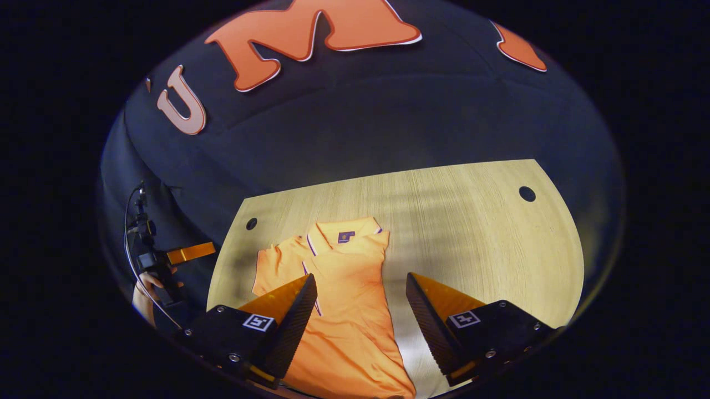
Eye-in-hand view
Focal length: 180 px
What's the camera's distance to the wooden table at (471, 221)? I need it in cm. About 32.7 cm
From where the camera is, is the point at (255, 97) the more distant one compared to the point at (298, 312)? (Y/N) Y
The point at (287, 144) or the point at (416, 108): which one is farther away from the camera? The point at (287, 144)
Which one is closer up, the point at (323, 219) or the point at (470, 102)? The point at (470, 102)
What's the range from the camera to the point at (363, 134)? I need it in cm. About 37.7 cm
